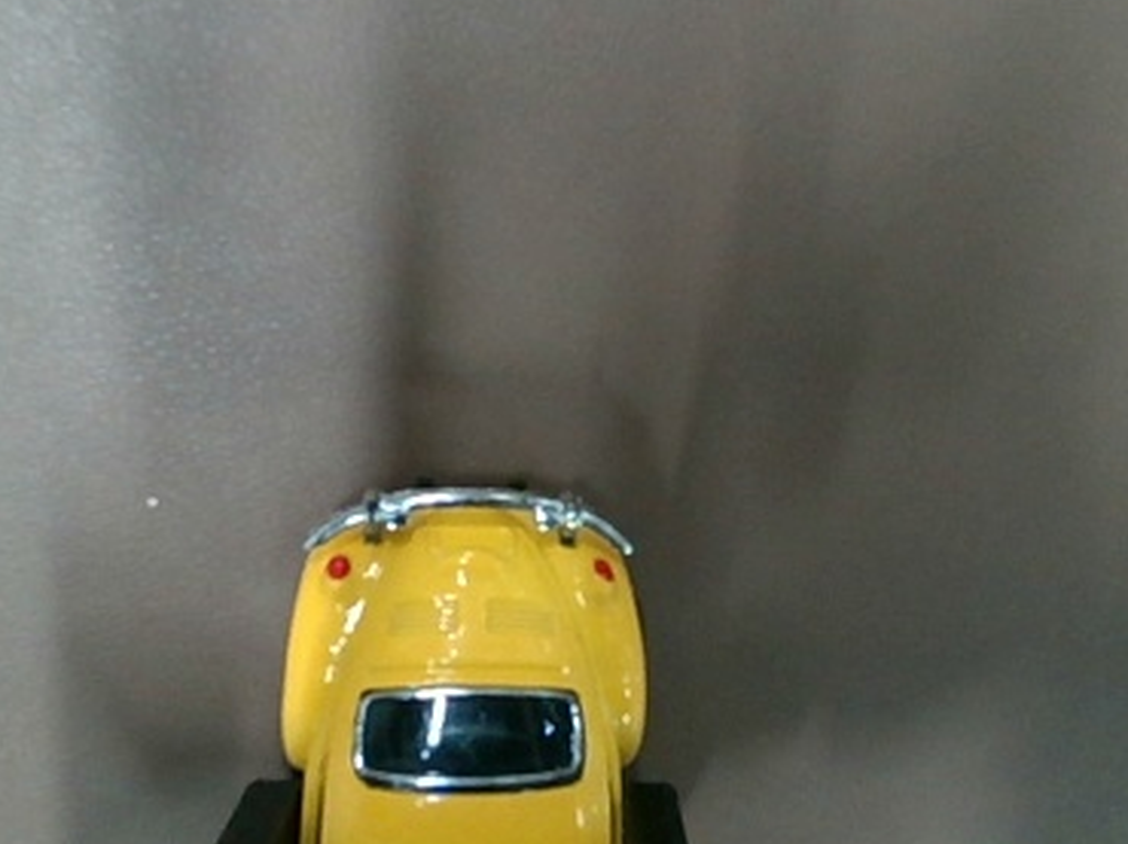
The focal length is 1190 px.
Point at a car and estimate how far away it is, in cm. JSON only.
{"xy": [467, 650], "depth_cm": 14.0}
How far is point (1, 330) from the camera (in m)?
0.144
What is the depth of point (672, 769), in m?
0.169
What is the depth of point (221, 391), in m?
0.149
